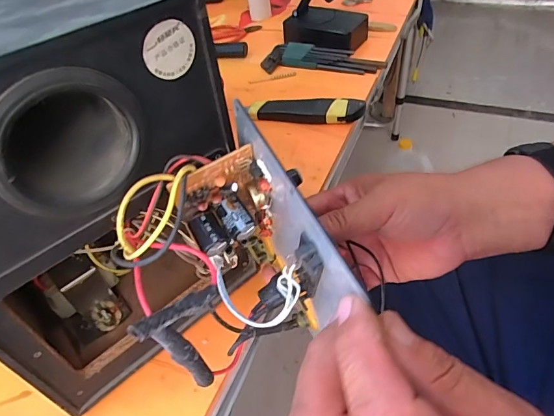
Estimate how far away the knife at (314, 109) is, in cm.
49.0
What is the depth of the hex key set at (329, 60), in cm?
58.2
